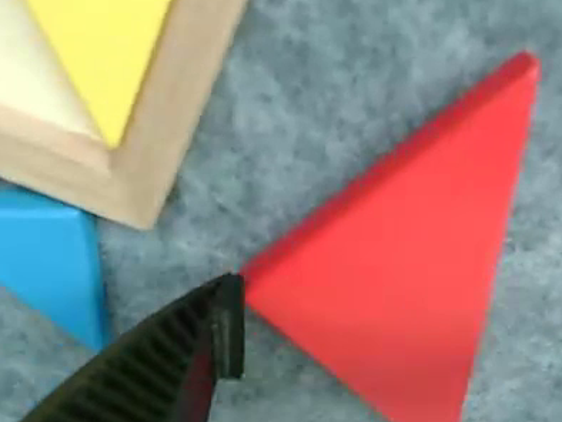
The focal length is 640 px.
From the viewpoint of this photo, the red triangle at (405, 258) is 12 centimeters away.
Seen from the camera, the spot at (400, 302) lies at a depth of 12 centimeters.
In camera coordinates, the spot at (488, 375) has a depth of 15 centimeters.
